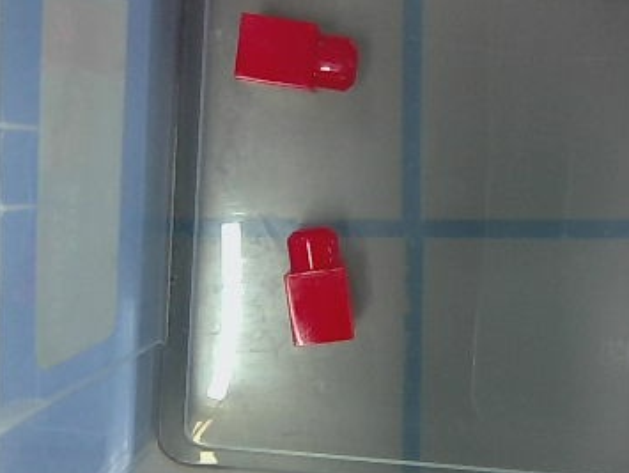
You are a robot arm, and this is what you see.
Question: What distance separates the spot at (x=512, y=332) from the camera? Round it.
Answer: 40 centimetres.

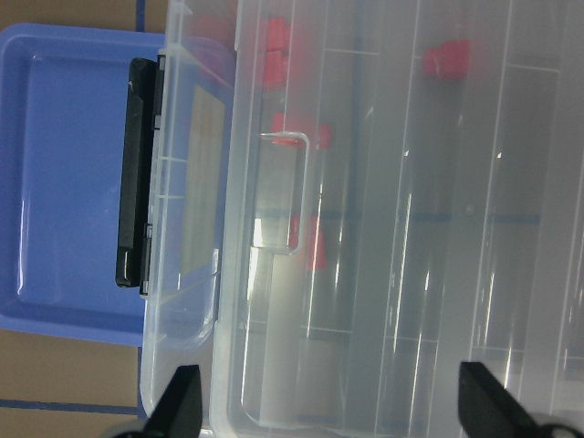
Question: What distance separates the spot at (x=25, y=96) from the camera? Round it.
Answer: 45 centimetres.

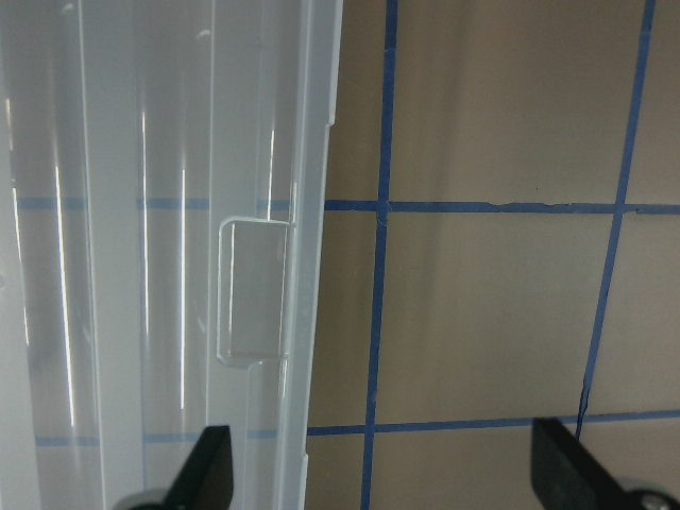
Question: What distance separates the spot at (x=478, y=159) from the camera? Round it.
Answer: 46 centimetres.

